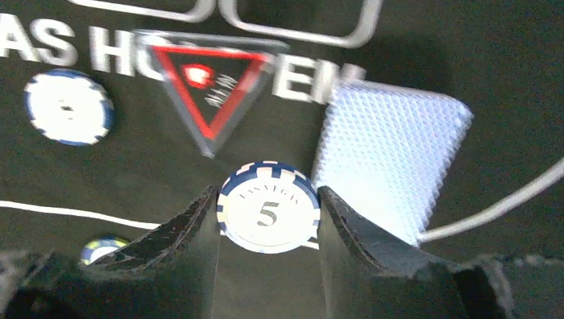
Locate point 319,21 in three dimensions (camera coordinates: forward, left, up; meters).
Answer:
(0.169, -0.018, 0.068)

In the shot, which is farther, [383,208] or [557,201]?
[557,201]

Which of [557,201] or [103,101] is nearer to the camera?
[103,101]

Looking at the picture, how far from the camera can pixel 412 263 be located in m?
0.07

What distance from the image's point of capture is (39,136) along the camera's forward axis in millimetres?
191

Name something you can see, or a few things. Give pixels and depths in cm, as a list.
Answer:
- mat (506,31): 17.3 cm
- blue-and-white chip (268,218): 13.3 cm

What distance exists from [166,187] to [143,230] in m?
0.04

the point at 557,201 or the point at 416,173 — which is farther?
the point at 557,201

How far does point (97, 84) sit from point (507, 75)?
0.21m

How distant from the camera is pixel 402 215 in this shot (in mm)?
199

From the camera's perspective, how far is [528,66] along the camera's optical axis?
18.1 cm

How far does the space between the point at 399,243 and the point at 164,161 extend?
5.90 inches

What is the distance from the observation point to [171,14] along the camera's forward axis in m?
0.17

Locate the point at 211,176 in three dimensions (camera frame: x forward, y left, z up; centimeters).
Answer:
(20.5, 4.2, -1.0)

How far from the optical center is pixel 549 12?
0.557 feet

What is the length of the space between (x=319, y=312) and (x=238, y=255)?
78mm

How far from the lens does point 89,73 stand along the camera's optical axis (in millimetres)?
176

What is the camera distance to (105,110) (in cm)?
17.7
